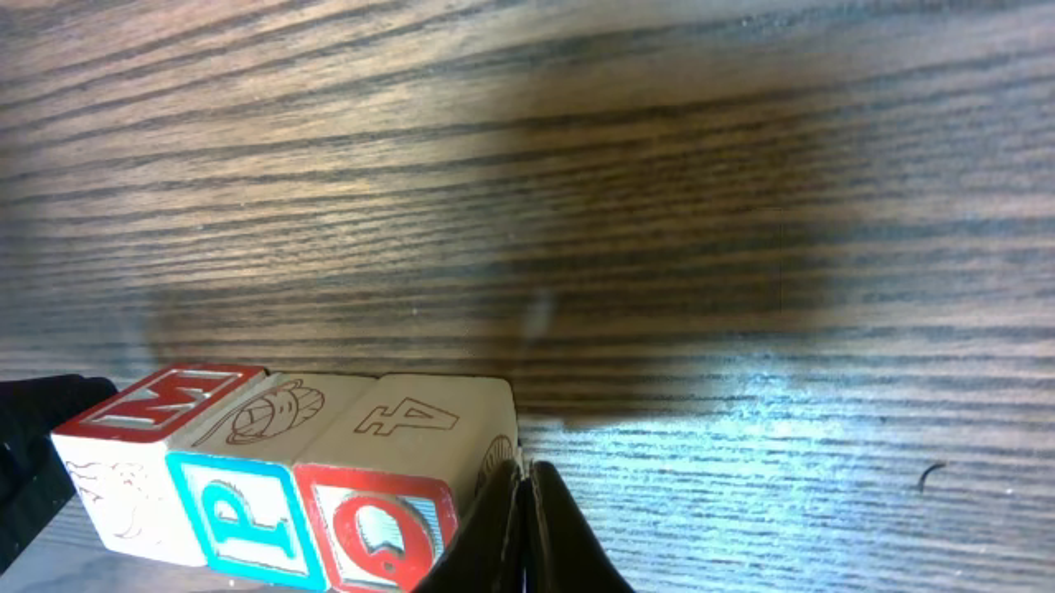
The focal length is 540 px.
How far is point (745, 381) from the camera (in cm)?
9.3
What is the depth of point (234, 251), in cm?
11.5
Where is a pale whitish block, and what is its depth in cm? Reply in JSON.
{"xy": [393, 468], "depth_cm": 8.4}
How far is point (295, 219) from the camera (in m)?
0.107
